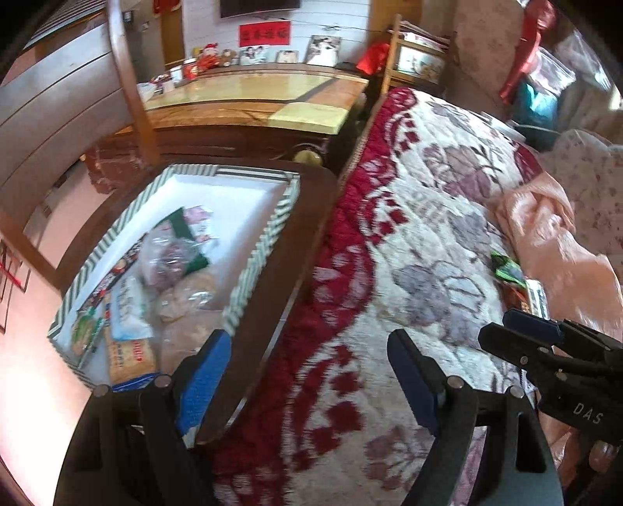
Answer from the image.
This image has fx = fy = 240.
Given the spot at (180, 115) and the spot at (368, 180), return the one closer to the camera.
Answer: The spot at (368, 180)
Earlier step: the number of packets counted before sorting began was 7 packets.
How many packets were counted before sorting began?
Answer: 7 packets
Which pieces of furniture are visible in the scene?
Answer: A chair, a table and a sofa
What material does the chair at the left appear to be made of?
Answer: The chair appears to be made of dark wood.
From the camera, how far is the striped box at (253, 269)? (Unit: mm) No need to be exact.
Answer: 217 millimeters
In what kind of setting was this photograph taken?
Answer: A furnished room in a home
